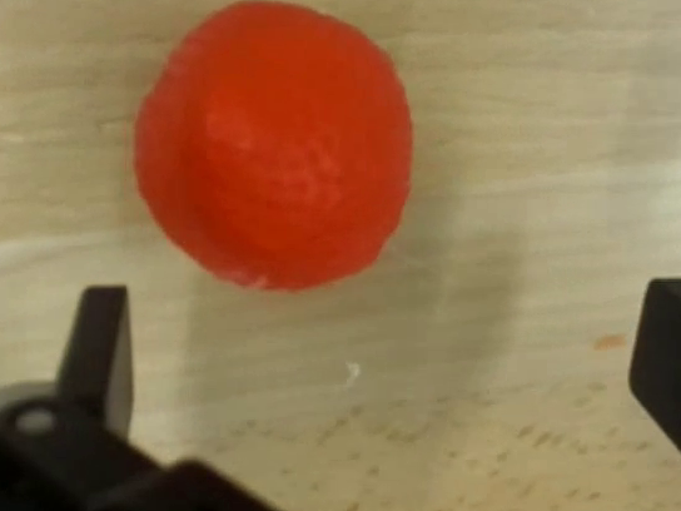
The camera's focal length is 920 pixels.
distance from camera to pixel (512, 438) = 18 centimeters
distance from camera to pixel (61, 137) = 16 centimeters
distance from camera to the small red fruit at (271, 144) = 13 centimeters
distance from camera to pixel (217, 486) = 9 centimeters
